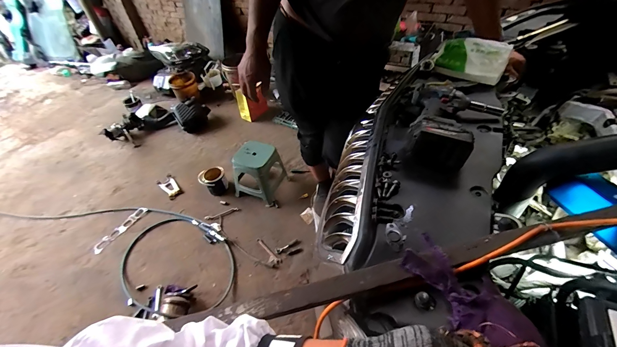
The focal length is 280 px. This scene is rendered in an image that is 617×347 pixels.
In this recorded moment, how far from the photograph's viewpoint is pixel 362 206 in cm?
53.2

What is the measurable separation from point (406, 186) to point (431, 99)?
0.830ft

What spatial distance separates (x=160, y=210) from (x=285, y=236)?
909mm

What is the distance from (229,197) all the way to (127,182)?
2.744ft

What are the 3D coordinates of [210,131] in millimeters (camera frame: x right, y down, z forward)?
(-899, -389, 2578)

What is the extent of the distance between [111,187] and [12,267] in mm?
689

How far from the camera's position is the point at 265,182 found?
5.908 feet

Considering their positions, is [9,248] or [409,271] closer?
[409,271]

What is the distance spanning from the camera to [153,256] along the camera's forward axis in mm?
1696

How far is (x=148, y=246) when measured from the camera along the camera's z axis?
172.9 cm

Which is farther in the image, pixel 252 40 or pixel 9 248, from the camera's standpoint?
pixel 9 248

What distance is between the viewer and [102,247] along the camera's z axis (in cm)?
174.4

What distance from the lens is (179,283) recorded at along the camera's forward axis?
1.574 m

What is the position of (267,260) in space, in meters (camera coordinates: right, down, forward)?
(-0.245, 0.516, 1.660)

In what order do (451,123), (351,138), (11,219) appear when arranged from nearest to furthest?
(451,123) < (351,138) < (11,219)

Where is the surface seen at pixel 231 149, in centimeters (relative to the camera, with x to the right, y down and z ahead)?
(-63.0, -19.5, 230.4)

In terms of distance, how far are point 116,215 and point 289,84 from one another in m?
1.679

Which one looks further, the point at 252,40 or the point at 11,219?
the point at 11,219

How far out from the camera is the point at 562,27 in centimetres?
97.1

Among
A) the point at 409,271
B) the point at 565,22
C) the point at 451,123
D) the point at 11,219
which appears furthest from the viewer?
the point at 11,219

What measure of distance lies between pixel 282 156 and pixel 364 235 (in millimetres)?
1803

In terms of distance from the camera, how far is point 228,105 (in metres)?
2.779

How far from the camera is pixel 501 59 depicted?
0.755m
